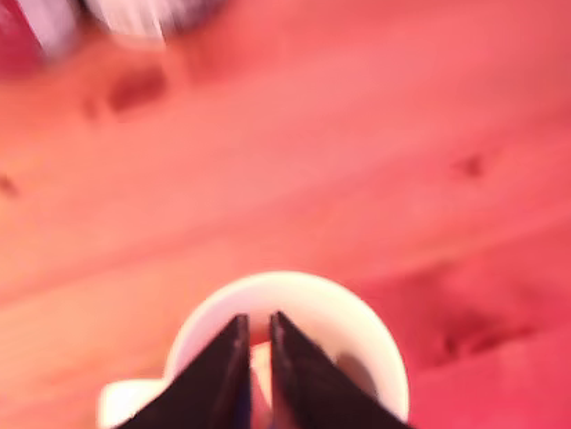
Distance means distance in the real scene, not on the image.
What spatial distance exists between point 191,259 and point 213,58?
0.124 metres

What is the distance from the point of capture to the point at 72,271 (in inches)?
11.91

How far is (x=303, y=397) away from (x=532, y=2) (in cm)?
35.2

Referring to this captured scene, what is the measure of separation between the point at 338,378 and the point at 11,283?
0.246 metres

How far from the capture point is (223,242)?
1.019 feet

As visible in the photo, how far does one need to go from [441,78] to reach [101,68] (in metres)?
0.193

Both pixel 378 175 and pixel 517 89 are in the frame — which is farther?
pixel 517 89

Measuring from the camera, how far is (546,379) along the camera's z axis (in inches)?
11.28

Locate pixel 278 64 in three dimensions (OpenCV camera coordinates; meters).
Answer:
(-0.004, -0.086, 0.357)

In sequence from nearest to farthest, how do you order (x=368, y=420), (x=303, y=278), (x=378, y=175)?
1. (x=368, y=420)
2. (x=303, y=278)
3. (x=378, y=175)

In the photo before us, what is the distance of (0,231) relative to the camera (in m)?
0.310

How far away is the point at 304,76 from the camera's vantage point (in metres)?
0.354

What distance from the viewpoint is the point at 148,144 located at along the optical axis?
333 millimetres

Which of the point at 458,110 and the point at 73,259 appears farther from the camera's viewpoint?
the point at 458,110

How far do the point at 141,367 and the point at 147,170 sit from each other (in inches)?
4.05

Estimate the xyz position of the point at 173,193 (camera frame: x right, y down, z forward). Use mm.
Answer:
(-58, -11, 322)

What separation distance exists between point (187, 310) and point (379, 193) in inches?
4.49

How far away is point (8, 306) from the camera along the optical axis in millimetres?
294

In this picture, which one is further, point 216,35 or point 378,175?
point 216,35

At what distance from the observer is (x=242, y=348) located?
0.364 feet

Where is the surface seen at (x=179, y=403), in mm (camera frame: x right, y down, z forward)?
(-15, 27, 90)

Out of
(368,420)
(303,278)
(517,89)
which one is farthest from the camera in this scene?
(517,89)

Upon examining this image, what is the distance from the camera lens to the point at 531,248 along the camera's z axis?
12.30 inches
